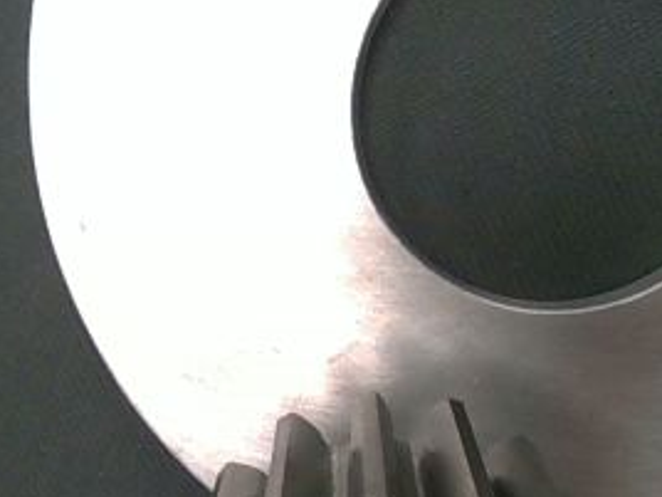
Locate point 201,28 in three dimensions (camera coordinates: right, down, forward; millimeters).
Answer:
(-16, -27, 123)

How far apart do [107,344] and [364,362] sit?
1.36 inches

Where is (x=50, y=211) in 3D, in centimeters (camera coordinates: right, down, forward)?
(-3.7, -0.5, 12.7)

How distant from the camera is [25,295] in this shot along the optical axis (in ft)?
0.443

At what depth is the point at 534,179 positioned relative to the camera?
0.126m

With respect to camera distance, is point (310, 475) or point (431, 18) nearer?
point (310, 475)

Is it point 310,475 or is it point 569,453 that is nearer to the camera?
point 310,475

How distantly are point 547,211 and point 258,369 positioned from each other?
0.043 metres

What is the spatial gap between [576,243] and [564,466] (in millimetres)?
29

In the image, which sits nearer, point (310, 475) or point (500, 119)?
point (310, 475)

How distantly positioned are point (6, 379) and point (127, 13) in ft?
0.178

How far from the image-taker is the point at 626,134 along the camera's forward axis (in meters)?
0.124

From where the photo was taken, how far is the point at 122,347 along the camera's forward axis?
0.416ft

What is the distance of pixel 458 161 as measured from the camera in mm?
127

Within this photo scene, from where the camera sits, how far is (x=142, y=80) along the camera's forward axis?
0.124 meters

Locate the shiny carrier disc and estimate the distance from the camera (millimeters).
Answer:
[226, 280], 125 millimeters

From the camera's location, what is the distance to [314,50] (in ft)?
0.401

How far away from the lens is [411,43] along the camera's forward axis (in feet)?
0.415
